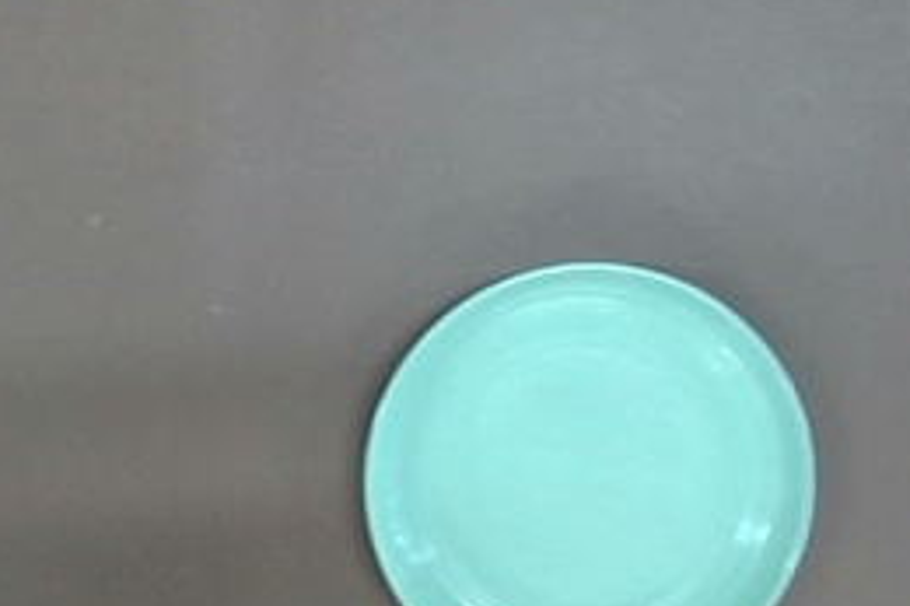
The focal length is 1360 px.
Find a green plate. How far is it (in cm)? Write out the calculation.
Pixel: (589, 478)
Edges: (362, 483), (817, 483)
Size in the image = 817 − 362 = 455 px
Real size ≈ 20.1 cm
Distance = focal length × real size ÷ size in the image = 1360 × 20.1 ÷ 455 = 60.1 cm
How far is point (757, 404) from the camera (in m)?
0.609
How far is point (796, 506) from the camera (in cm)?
60.1
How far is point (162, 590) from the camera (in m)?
0.639
